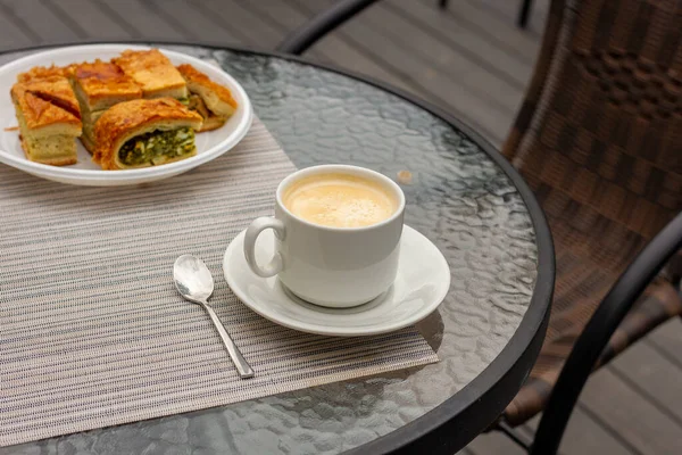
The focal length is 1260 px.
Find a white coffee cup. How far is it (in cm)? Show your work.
Location: (331, 248)
Endpoints: (244, 250), (399, 246)
Size in pixels = sqrt((399 - 244)^2 + (250 - 246)^2) = 155 px
True size: about 10.1 cm
Depth = focal length * true size / size in pixels = 1260 * 10.1 / 155 = 82.1 cm
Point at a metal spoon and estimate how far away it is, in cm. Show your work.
Location: (199, 295)
Endpoints: (180, 257), (248, 377)
Size in pixels = sqrt((248 - 180)^2 + (377 - 257)^2) = 138 px
True size: about 9.6 cm
Depth = focal length * true size / size in pixels = 1260 * 9.6 / 138 = 87.7 cm
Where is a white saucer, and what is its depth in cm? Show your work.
Location: (343, 321)
Endpoints: (230, 287), (446, 291)
Size in pixels = sqrt((446 - 230)^2 + (291 - 287)^2) = 216 px
True size: about 14.6 cm
Depth = focal length * true size / size in pixels = 1260 * 14.6 / 216 = 85.2 cm
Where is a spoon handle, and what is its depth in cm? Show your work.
Location: (230, 346)
Endpoints: (204, 302), (249, 377)
Size in pixels = sqrt((249 - 204)^2 + (377 - 302)^2) = 87 px
True size: about 5.7 cm
Depth = focal length * true size / size in pixels = 1260 * 5.7 / 87 = 82.6 cm
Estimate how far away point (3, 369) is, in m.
0.802
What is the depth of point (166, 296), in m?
0.869
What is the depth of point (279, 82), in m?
1.168
